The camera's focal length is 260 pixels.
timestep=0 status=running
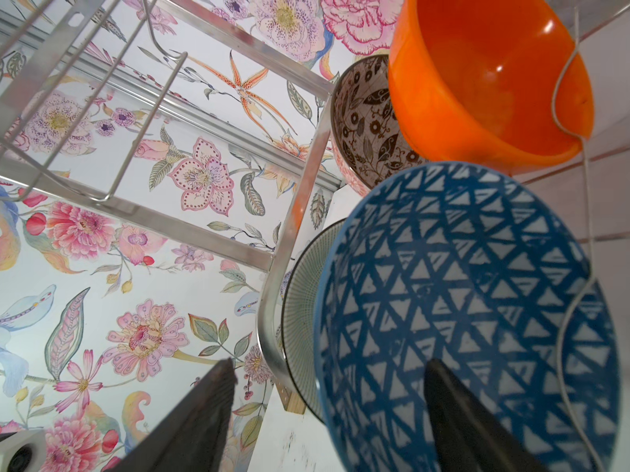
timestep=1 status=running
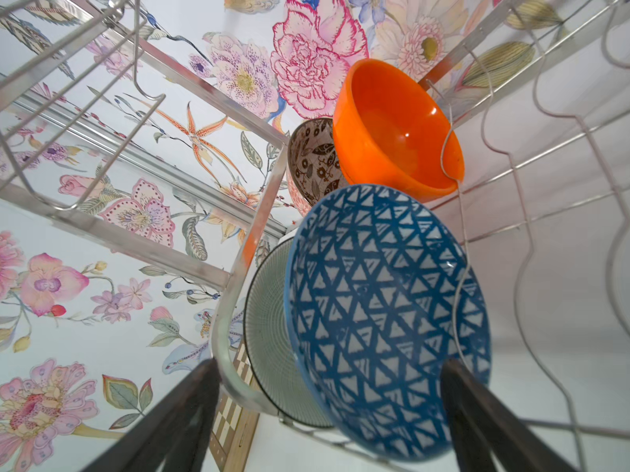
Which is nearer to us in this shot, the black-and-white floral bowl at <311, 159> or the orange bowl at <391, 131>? The orange bowl is nearer.
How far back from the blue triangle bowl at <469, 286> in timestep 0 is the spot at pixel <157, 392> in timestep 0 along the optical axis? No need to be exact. Roughly 46 centimeters.
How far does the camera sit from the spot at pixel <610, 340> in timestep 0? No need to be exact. It's about 10 centimeters away.
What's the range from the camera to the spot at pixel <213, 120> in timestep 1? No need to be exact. Its depth is about 49 centimeters.
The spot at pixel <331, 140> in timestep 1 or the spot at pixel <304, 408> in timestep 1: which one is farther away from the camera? I'd go with the spot at pixel <331, 140> in timestep 1.
